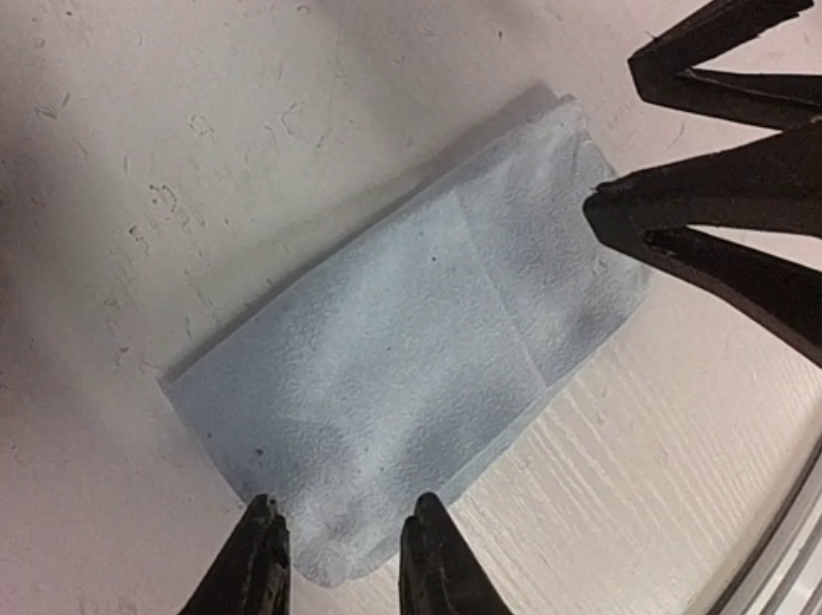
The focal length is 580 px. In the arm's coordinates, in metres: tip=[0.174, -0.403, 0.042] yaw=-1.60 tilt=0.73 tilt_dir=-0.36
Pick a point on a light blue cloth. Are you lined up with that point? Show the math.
Light blue cloth: pixel (418, 356)
Going straight down, the gripper lands at: (307, 485)
Error right in the image ≈ 0.028 m
Error up in the image ≈ 0.031 m
Image right, in the arm's axes = (cos(yaw), sin(yaw)) = (cos(-1.60), sin(-1.60)) = (-0.029, -1.000)
Image up, in the arm's axes = (-sin(yaw), cos(yaw)) = (1.000, -0.029)
Move = error right · image right + error up · image up = 0.028 · (-0.029, -1.000) + 0.031 · (1.000, -0.029) = (0.030, -0.029) m
Goal = tip + move = (0.174, -0.403) + (0.030, -0.029) = (0.204, -0.432) m
Length of the move = √(0.030² + (-0.029)²) = 0.042 m
Lined up (within 0.02 m)? 0.042 ≥ 0.02, so no
